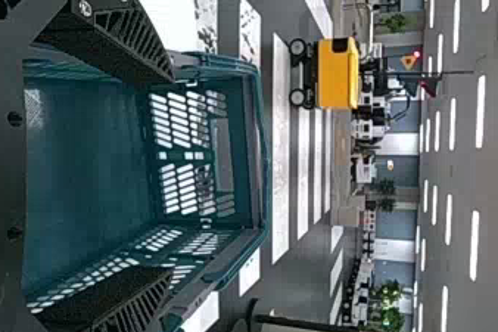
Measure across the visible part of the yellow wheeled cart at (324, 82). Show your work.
Actual span: about 69.0 cm
Edge pixels: (324, 40), (324, 106)
Apparent span = 106 - 40 = 66 px
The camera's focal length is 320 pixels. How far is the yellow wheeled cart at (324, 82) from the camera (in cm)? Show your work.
Distance = focal length * actual span / apparent span = 320 * 69.0 / 66 = 334.5 cm
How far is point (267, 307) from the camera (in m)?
3.051
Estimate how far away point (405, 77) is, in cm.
587.6
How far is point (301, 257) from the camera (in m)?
4.289
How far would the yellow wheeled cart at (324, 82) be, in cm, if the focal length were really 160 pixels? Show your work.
Distance = focal length * actual span / apparent span = 160 * 69.0 / 66 = 167.3 cm
